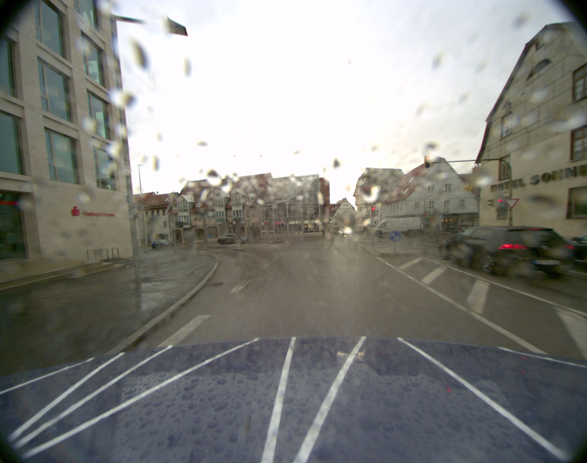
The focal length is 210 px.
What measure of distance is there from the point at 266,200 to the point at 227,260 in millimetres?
27165

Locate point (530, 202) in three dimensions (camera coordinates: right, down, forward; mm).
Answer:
(15223, -2005, 13281)

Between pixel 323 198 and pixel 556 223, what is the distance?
31902 mm

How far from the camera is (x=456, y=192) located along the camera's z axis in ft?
107

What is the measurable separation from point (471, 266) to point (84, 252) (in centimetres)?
2075

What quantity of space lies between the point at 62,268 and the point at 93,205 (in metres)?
7.06

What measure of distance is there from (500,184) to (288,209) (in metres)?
26.9

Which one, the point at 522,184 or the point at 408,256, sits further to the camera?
the point at 522,184

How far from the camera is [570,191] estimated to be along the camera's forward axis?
1098 centimetres

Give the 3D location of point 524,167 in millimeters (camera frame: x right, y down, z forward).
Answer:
(15288, -4428, 13716)

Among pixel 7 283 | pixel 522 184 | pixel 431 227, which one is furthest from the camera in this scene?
pixel 431 227

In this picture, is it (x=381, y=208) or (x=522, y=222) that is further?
(x=381, y=208)

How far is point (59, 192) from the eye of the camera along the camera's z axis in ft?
38.8

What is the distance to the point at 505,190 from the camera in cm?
1534

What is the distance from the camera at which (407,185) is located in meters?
37.7

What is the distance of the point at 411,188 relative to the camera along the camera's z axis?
114 feet

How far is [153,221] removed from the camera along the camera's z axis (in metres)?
48.8

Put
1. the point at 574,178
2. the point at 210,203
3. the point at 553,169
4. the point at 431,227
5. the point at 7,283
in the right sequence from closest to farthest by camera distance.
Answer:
the point at 7,283, the point at 574,178, the point at 553,169, the point at 431,227, the point at 210,203

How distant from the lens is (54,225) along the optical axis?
11.5 metres

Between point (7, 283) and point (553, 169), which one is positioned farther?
point (553, 169)

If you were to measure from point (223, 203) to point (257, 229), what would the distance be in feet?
39.3

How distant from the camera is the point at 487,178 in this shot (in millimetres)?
17271

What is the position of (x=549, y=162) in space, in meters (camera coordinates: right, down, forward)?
(14.88, -4.17, 12.01)
